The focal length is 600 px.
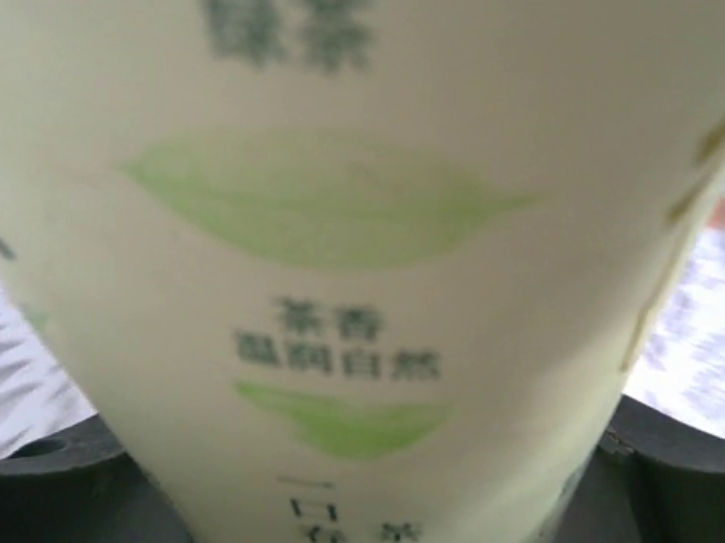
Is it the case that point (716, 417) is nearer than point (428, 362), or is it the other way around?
point (428, 362)

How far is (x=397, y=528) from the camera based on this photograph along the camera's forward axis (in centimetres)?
7.0

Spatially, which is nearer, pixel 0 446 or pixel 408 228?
pixel 408 228

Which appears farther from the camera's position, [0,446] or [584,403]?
[0,446]

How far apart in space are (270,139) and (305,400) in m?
0.025

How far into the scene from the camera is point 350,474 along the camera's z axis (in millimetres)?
61

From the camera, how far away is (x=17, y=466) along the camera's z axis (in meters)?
0.066

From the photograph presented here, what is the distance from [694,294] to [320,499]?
15.60 inches

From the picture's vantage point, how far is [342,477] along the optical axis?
61 millimetres

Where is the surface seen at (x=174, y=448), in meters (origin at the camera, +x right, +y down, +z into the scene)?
(-0.020, 0.019, 0.064)

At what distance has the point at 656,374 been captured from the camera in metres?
0.376

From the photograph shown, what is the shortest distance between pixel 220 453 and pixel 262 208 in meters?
0.032

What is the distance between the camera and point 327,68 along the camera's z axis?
3.6 cm

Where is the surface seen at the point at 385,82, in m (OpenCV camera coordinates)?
(0.001, -0.012, 0.037)

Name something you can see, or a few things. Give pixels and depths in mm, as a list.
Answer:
- bottle (357, 183): 40 mm

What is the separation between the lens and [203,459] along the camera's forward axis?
0.211ft

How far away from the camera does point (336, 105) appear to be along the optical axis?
3.7 centimetres

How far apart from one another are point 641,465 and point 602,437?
1.2 centimetres
